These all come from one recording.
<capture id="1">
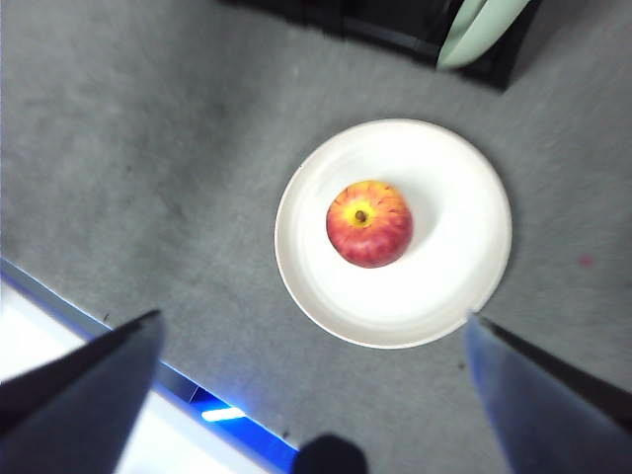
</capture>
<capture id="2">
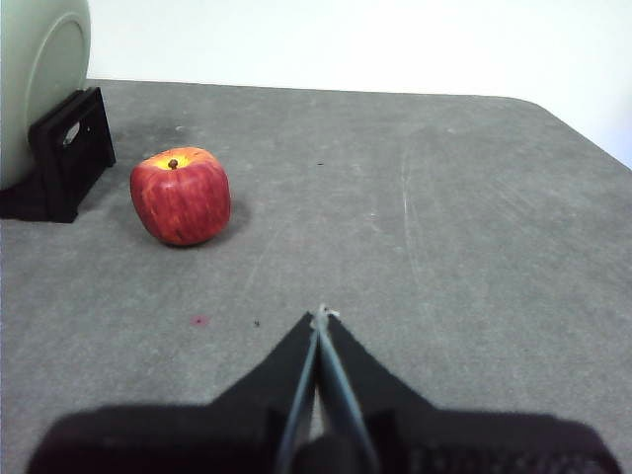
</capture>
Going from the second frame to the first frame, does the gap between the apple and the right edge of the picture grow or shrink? shrink
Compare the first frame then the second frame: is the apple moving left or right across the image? left
